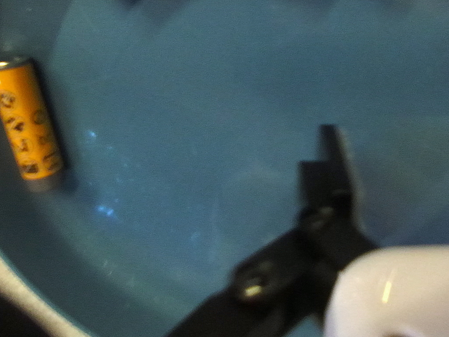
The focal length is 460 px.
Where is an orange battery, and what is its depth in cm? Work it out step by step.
Position in the image: (10, 75)
Opposite edges: (6, 61), (49, 189)
Apparent size = sqrt((49 - 6)^2 + (189 - 61)^2) = 135 px
Real size ≈ 4.9 cm
Depth = focal length * real size / apparent size = 460 * 4.9 / 135 = 16.7 cm
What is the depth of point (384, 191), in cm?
18.1
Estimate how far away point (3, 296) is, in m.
0.215
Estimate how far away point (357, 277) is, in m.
0.074
